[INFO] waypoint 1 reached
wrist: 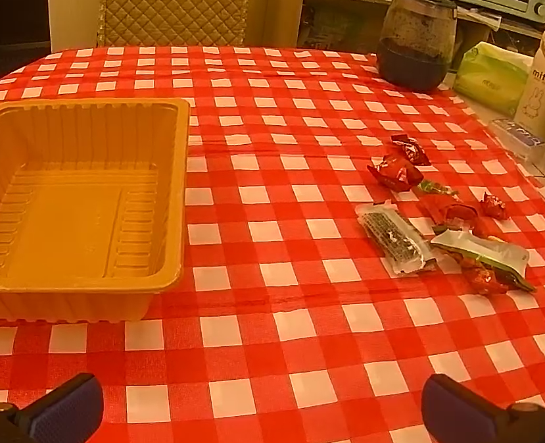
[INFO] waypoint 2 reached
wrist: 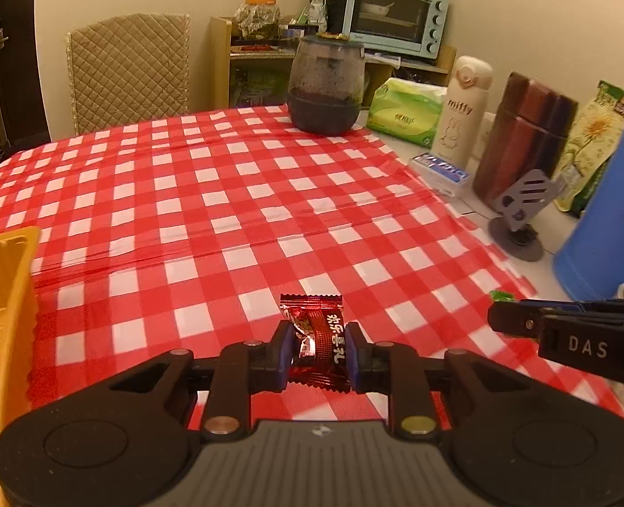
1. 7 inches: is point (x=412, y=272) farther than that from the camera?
yep
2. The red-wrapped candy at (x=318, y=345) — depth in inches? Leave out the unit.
5.5
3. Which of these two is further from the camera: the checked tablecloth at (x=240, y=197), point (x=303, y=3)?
point (x=303, y=3)
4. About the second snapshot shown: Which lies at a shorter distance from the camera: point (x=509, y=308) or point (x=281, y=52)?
point (x=509, y=308)
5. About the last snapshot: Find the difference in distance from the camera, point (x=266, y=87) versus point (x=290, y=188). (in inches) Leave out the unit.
34.8
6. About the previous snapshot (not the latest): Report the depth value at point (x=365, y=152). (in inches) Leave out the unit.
22.9
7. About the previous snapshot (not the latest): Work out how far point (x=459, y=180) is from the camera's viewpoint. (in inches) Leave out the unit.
22.3
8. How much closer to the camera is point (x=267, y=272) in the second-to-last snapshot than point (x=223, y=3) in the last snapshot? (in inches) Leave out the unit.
23.5
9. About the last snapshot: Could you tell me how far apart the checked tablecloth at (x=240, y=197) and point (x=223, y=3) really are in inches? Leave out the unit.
44.1
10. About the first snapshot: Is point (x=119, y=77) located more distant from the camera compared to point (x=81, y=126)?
yep
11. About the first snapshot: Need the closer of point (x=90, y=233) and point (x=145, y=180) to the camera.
point (x=90, y=233)
